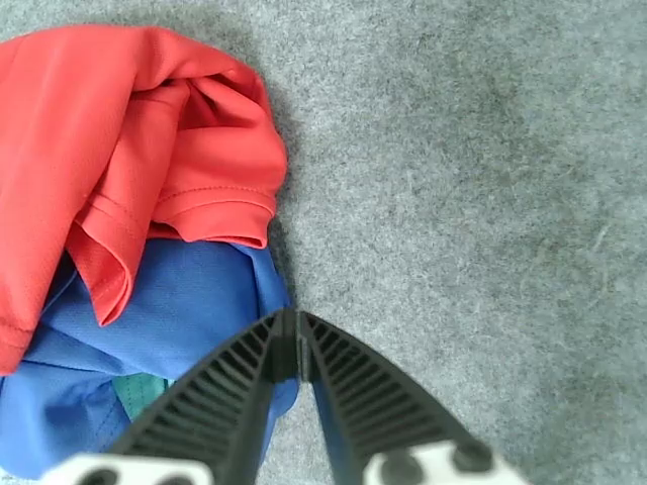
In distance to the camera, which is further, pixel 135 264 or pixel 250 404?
pixel 135 264

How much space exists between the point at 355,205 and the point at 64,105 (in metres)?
0.151

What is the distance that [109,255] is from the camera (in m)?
0.195

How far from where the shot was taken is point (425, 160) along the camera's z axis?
257 millimetres

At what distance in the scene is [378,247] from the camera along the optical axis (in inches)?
10.40

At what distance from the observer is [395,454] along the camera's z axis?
0.076 metres

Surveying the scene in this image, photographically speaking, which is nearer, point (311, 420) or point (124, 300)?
point (124, 300)

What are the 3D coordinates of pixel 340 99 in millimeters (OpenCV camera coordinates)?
(11, -83, 262)

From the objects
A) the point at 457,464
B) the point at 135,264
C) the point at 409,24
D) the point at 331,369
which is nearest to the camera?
the point at 457,464

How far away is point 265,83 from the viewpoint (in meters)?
0.267

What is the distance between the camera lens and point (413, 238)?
0.857 feet

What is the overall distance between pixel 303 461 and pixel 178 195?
0.585ft

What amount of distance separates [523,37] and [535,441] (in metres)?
0.223

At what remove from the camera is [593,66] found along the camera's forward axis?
9.52 inches

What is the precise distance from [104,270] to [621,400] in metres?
0.274

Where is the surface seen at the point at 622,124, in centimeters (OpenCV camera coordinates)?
(15.9, -6.3, 24.2)

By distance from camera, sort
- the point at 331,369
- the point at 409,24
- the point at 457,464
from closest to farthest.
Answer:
1. the point at 457,464
2. the point at 331,369
3. the point at 409,24

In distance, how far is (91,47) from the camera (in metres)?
0.204

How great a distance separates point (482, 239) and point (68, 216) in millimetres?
205

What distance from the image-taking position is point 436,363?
26.4cm

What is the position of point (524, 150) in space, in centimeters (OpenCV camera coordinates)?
(11.0, -5.1, 25.0)

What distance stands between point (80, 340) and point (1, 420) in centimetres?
4.7
